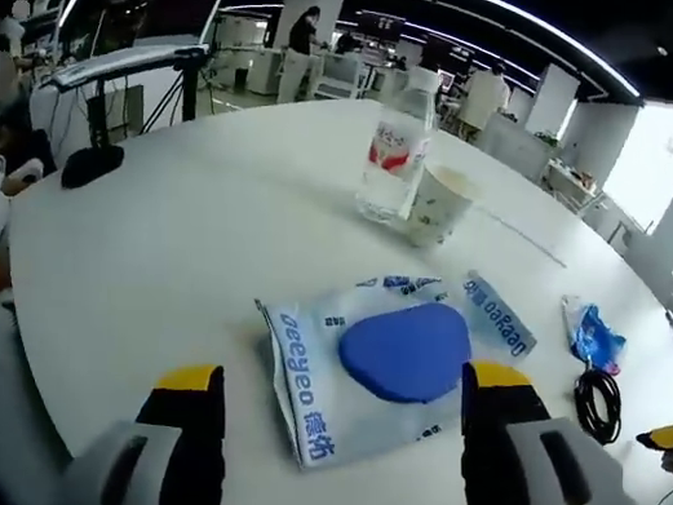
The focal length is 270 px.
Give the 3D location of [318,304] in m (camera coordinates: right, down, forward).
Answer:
(-0.013, 0.036, 0.188)

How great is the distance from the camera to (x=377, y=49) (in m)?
2.758

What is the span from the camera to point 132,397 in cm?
11.3

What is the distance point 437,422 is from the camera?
14.2 centimetres

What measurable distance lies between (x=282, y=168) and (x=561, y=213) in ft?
2.818

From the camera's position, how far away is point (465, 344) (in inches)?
7.60

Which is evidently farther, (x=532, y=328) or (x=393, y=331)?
(x=532, y=328)

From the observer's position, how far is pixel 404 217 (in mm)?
334

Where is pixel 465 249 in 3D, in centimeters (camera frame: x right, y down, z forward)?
(16.4, -0.3, 32.0)

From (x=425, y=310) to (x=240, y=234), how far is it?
17.6 centimetres

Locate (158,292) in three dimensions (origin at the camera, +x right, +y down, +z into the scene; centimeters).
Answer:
(-13.4, 3.1, 17.2)

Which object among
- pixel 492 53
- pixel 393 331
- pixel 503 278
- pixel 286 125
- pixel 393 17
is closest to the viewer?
pixel 393 331

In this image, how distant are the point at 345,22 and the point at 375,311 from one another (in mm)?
5123

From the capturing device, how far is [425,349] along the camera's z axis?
183 millimetres

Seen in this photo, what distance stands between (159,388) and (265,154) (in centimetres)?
35.8

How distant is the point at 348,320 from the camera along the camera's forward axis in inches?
7.40

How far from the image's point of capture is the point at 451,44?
2.379 m

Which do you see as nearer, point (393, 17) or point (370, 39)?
point (393, 17)

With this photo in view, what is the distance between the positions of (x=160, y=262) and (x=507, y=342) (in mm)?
301

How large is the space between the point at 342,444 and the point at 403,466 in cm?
4.5

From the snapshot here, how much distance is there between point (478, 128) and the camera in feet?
7.089

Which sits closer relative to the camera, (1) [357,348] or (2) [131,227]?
(1) [357,348]

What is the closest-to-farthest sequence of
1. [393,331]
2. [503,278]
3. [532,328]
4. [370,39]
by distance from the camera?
[393,331] < [532,328] < [503,278] < [370,39]
